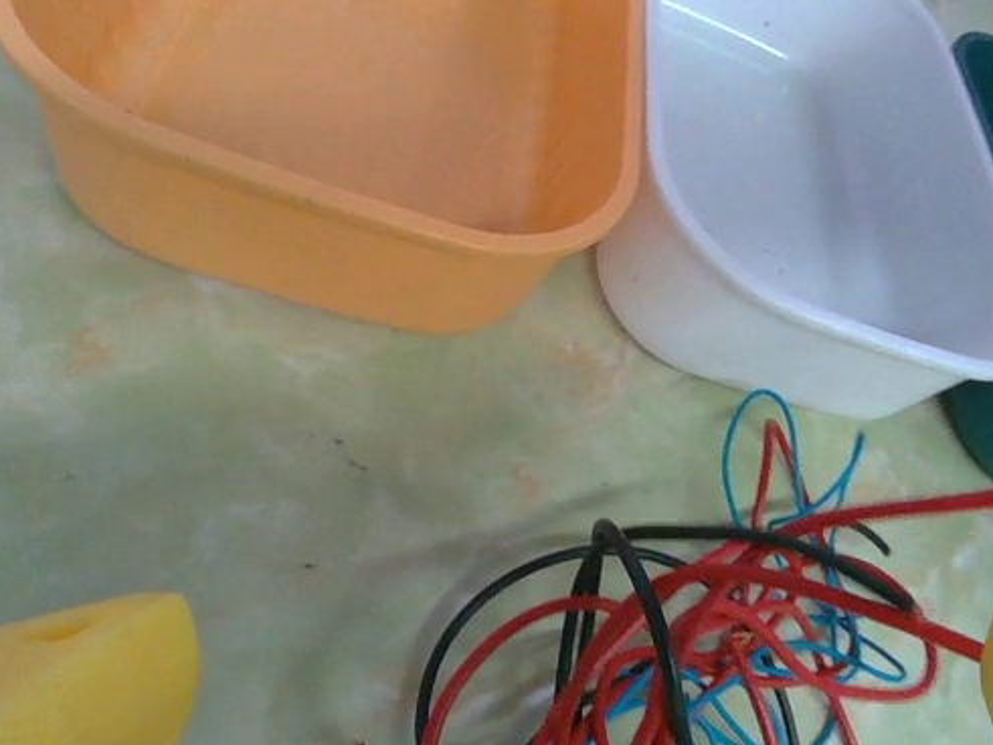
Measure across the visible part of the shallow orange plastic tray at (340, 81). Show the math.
True size ≈ 15.6 cm
Edges: (39, 93), (640, 93)
Size in the image = 640 − 39 = 601 px
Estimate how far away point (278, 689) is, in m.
0.182
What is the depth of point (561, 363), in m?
0.264
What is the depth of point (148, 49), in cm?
25.1
